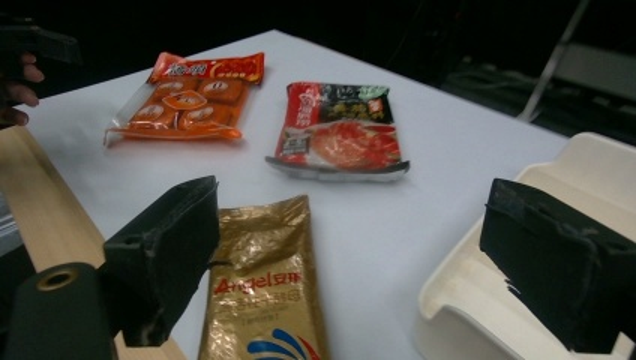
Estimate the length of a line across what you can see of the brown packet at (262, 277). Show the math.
Real span: about 8.2 cm
Opposite edges: (210, 277), (315, 277)
Span in pixels = 315 - 210 = 105 px
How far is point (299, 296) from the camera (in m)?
0.236
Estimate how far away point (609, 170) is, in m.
0.276
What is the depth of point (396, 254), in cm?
29.8
